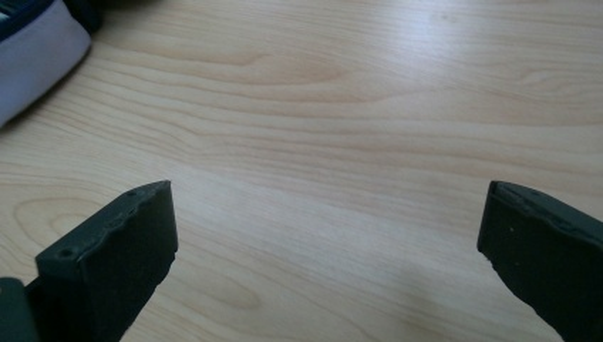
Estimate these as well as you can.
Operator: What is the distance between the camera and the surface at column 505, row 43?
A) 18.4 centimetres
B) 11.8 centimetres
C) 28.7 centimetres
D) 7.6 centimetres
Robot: A) 18.4 centimetres
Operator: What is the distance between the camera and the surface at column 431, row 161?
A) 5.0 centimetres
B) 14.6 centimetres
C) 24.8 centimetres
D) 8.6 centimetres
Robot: B) 14.6 centimetres
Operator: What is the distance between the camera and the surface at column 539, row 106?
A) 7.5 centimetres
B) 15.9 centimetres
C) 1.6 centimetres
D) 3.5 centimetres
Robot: B) 15.9 centimetres
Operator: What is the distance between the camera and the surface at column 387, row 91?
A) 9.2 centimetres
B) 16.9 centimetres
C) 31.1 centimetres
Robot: B) 16.9 centimetres
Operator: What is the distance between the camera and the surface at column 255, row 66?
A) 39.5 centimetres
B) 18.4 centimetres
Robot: B) 18.4 centimetres
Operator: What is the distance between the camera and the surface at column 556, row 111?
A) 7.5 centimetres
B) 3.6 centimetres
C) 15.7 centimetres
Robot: C) 15.7 centimetres
